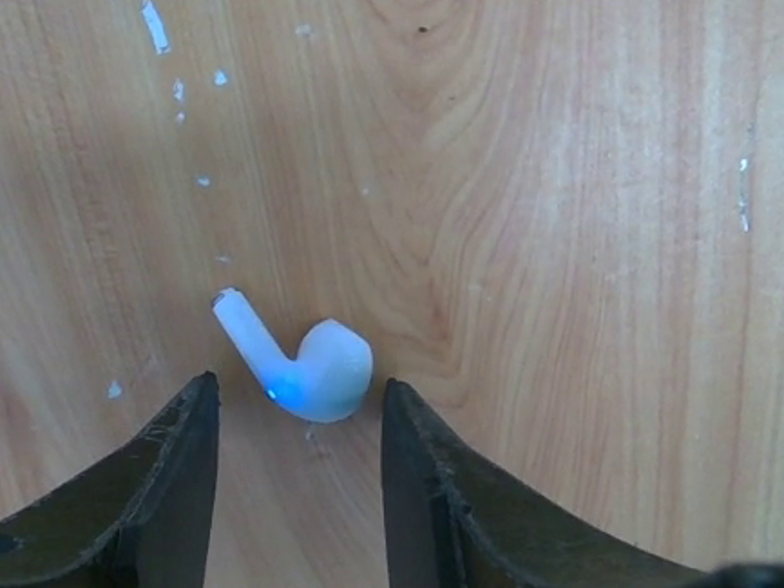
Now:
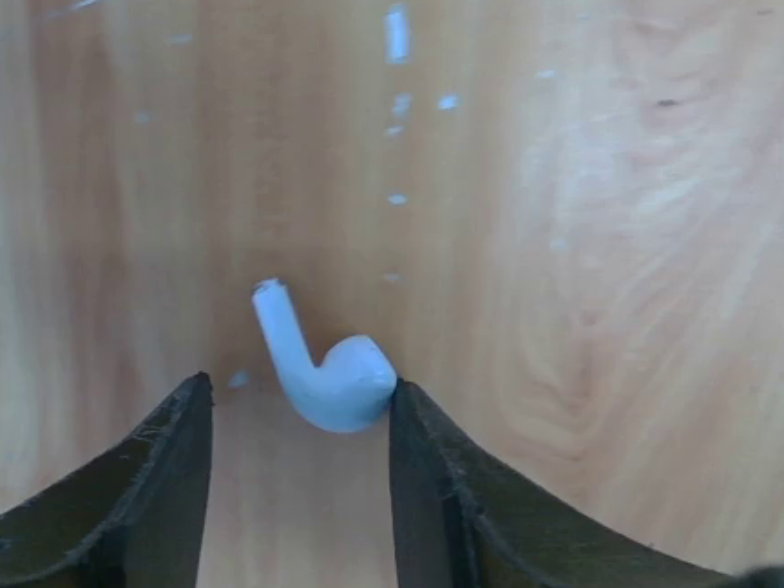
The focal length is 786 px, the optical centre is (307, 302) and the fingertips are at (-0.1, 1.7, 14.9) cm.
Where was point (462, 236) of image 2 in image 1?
[274, 203]
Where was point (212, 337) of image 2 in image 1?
[80, 358]
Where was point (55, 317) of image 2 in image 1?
out of view
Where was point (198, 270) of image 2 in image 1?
[47, 290]
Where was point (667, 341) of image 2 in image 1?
[505, 264]
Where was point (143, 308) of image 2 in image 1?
[10, 338]
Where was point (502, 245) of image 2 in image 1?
[314, 203]
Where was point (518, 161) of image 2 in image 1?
[303, 119]
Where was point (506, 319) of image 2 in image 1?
[342, 276]
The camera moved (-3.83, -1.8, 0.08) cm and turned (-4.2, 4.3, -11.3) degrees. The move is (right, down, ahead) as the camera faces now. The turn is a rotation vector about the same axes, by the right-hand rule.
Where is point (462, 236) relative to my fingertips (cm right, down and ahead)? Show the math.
In image 1: (274, 203)
Lens distortion: small
Without the rotation = (274, 203) rotated by (4.2, -4.3, 11.3) degrees = (240, 133)
Shift in x = 240 - 462 = -222 px
Pixels from centre = 240 - 307 = -67 px
Depth = (focal length × move right - pixels from centre × move ahead) / shift = (786 × (-3.83) - (-67) × 0.08) / (-222) = (-3010.38 - (-5.36)) / (-222) = -3005.02 / (-222) = 13.5 cm
Right of the camera = (x - centre x) × depth / focal length = (462 - 307) × 13.5 / 786 = 2.7 cm
Down from the camera = (y - centre y) × depth / focal length = (236 - 302) × 13.5 / 786 = -1.1 cm
Offset = (right, down, depth) - fingertips = (2.7, -1.1, 13.5) - (-0.1, 1.7, 14.9) = (2.8, -2.8, -1.4) cm
Would the fingertips close on that exact spot? no
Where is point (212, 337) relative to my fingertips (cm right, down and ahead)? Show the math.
In image 1: (80, 358)
Lens distortion: small
Without the rotation = (80, 358) rotated by (4.2, -4.3, 11.3) degrees = (14, 249)
Shift in x = 14 - 212 = -198 px
Pixels from centre = 14 - 307 = -293 px
Depth = (focal length × move right - pixels from centre × move ahead) / shift = (786 × (-3.83) - (-293) × 0.08) / (-198) = (-3010.38 - (-23.44)) / (-198) = -2986.94 / (-198) = 15.1 cm
Right of the camera = (x - centre x) × depth / focal length = (212 - 307) × 15.1 / 786 = -1.8 cm
Down from the camera = (y - centre y) × depth / focal length = (337 - 302) × 15.1 / 786 = 0.7 cm
Offset = (right, down, depth) - fingertips = (-1.8, 0.7, 15.1) - (-0.1, 1.7, 14.9) = (-1.7, -1.0, 0.2) cm
Would the fingertips close on that exact spot? maybe
